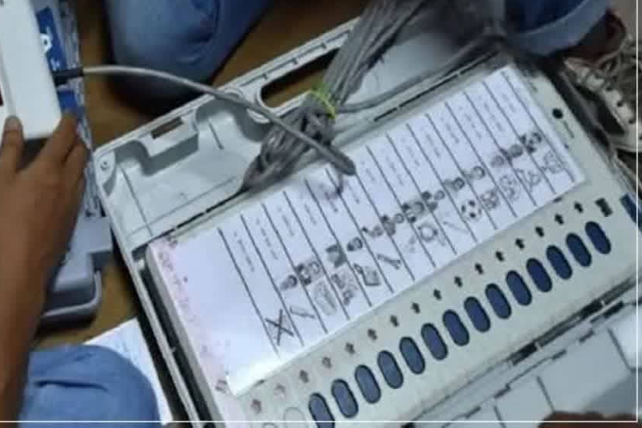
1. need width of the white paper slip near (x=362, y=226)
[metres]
I'd put it at 0.12 m.
